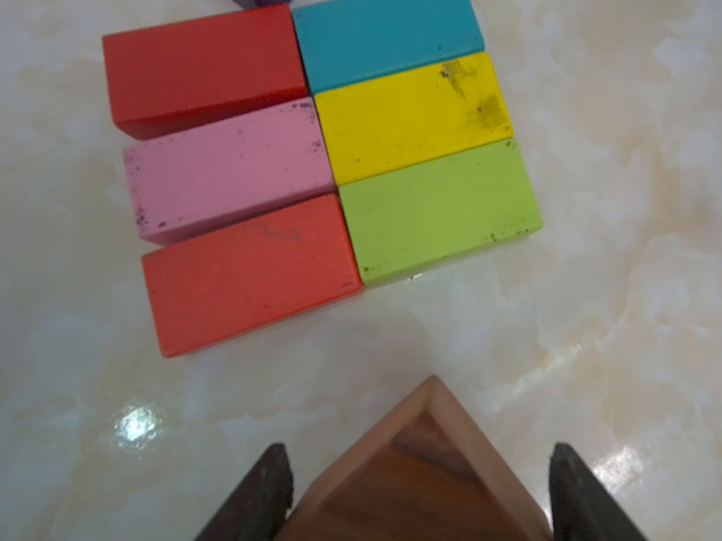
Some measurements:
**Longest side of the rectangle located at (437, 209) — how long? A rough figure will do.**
~2 in

